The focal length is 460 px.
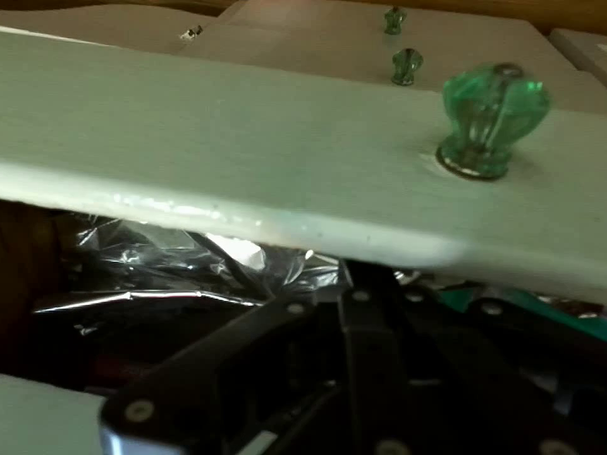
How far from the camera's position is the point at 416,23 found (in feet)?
2.198

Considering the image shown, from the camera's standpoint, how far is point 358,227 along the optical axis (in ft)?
0.420

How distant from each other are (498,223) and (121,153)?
0.371 ft

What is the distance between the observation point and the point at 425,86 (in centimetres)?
46.2

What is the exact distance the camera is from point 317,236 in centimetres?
12.9

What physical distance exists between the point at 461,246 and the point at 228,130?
8.5 centimetres

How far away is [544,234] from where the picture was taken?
5.24 inches

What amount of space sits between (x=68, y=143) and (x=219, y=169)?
4.9 cm

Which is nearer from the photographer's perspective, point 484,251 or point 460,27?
point 484,251

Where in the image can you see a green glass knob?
(489, 120)

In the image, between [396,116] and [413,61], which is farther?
[413,61]

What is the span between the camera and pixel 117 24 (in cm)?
60.9

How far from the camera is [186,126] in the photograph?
0.521 ft

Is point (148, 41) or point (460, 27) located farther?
point (460, 27)

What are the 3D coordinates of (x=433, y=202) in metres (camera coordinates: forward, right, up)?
(0.139, 0.038, 0.007)

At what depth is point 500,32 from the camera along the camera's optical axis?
26.49 inches

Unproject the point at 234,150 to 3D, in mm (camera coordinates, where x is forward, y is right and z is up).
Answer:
(150, -23, 25)

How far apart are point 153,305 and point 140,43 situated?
0.417 meters
